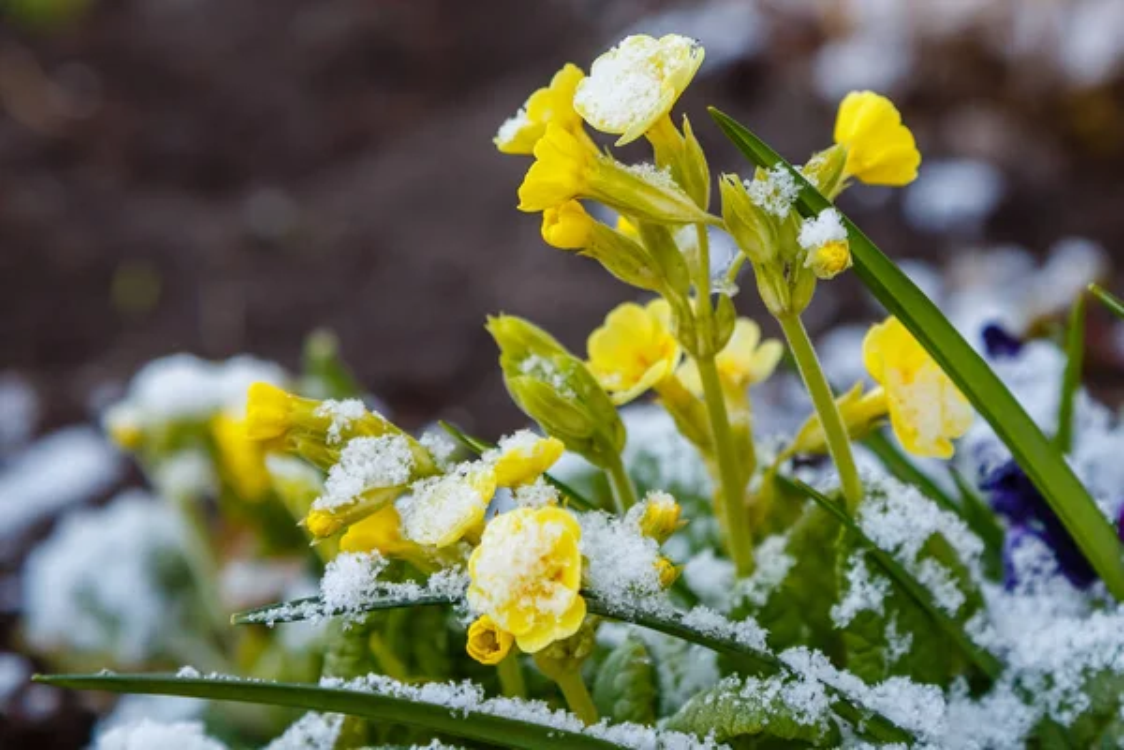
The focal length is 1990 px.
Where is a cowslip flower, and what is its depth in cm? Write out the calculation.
Position in the image: (602, 182)
Opposite edges: (532, 164), (716, 220)
Apparent size = √((716 - 532)² + (220 - 164)²) = 192 px
Physical size ≈ 2.5 cm
Distance = focal length · physical size / apparent size = 1990 · 2.5 / 192 = 25.9 cm
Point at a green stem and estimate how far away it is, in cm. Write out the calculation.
Position in the image: (727, 471)
Opposite edges: (707, 357), (746, 576)
Apparent size = √((746 - 707)² + (576 - 357)²) = 222 px
Physical size ≈ 3.2 cm
Distance = focal length · physical size / apparent size = 1990 · 3.2 / 222 = 28.7 cm
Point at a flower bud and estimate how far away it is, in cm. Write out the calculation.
Position in the image: (557, 390)
Opposite edges: (491, 317), (615, 458)
Apparent size = √((615 - 491)² + (458 - 317)²) = 188 px
Physical size ≈ 2.6 cm
Distance = focal length · physical size / apparent size = 1990 · 2.6 / 188 = 27.5 cm
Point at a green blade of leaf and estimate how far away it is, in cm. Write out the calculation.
Position in the image: (619, 614)
Opposite edges: (236, 614), (905, 732)
Apparent size = √((905 - 236)² + (732 - 614)²) = 679 px
Physical size ≈ 8.9 cm
Distance = focal length · physical size / apparent size = 1990 · 8.9 / 679 = 26.1 cm
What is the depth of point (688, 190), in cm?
26.8
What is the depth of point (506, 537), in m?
0.241
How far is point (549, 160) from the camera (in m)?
0.256
